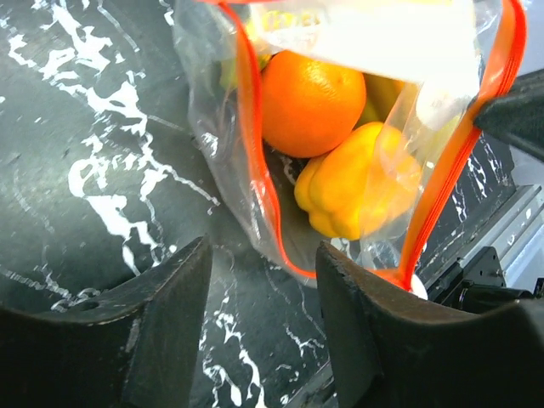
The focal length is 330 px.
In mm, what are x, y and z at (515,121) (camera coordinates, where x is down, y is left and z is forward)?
(-33, -97, 128)

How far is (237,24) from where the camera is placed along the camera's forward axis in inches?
6.06

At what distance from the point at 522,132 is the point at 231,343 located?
20.0 cm

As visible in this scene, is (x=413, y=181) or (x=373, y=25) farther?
(x=413, y=181)

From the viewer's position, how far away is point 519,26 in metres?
0.122

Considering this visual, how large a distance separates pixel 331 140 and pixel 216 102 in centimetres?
8.1

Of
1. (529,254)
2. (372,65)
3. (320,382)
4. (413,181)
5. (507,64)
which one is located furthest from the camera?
(529,254)

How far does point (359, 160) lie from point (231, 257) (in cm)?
10.8

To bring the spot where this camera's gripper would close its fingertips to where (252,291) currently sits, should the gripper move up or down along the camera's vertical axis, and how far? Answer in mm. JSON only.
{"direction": "down", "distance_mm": 42}

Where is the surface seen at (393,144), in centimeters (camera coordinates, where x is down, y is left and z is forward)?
(-3.4, -6.9, 18.1)

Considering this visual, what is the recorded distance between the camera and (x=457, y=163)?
5.80 inches

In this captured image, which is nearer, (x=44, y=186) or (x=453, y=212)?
(x=44, y=186)

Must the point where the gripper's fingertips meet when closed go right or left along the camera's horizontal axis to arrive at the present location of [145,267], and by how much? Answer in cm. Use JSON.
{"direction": "left", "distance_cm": 7.1}

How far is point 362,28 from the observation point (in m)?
0.144

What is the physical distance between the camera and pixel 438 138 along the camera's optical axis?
0.155 metres

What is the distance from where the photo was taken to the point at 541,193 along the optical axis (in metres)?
0.517

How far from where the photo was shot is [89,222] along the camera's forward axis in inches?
7.35

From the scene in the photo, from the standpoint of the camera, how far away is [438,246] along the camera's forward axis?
37.0 centimetres

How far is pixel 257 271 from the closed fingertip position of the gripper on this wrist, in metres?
0.098

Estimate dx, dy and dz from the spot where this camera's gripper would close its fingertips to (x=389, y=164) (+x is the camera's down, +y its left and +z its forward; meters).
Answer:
(-0.042, -0.071, 0.038)

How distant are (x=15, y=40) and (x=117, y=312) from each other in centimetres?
18.3

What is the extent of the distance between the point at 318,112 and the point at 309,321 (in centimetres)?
16.1

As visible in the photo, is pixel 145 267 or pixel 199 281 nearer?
pixel 199 281

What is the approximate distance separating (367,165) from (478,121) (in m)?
0.085

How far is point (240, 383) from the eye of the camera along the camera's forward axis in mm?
228

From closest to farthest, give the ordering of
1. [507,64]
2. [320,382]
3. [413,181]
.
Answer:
1. [507,64]
2. [413,181]
3. [320,382]

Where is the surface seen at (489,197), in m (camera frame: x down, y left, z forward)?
(-0.012, -0.301, 0.444)
